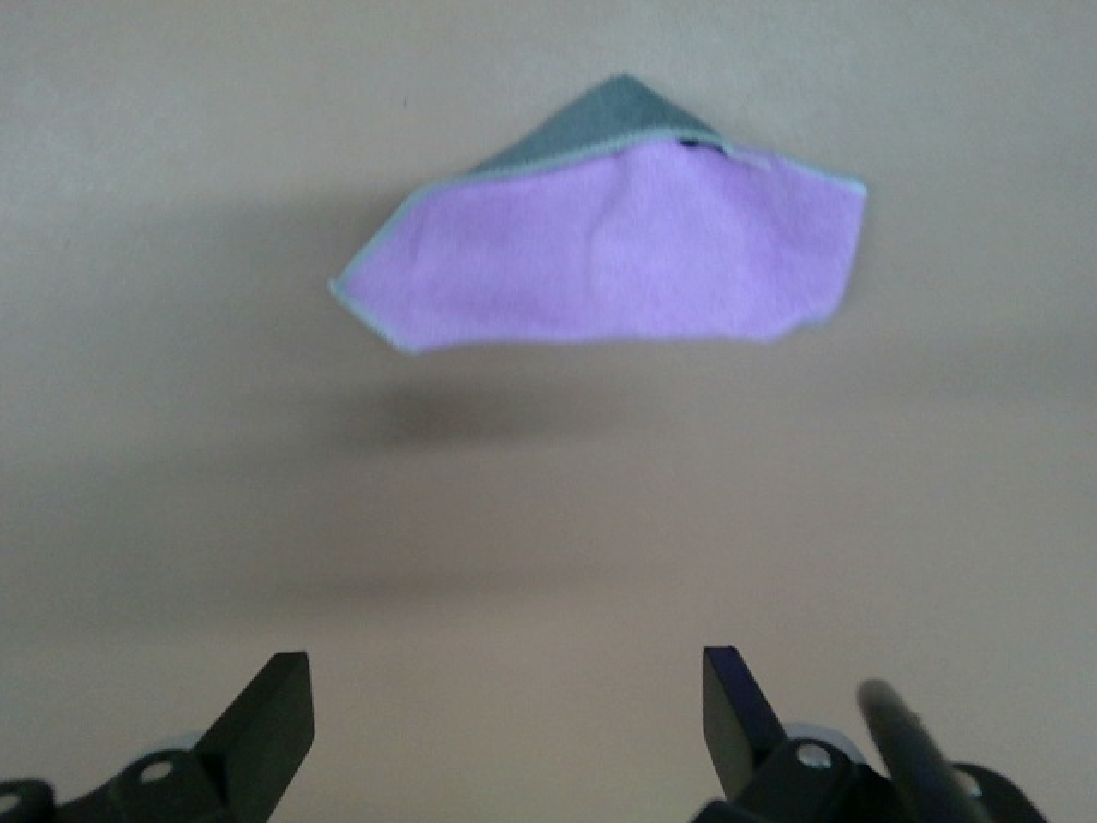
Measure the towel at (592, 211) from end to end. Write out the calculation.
Actual size ~ 24.4 cm
Edges: (390, 218), (865, 202)
Apparent size = sqrt((865 - 390)**2 + (218 - 202)**2) = 475 px
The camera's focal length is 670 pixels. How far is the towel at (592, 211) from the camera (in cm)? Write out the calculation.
Depth = focal length * actual size / apparent size = 670 * 24.4 / 475 = 34.4 cm
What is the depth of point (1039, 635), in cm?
42.4
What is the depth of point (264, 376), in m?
0.384
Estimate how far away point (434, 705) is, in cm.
46.3
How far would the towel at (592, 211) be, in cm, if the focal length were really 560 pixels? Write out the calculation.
Depth = focal length * actual size / apparent size = 560 * 24.4 / 475 = 28.8 cm
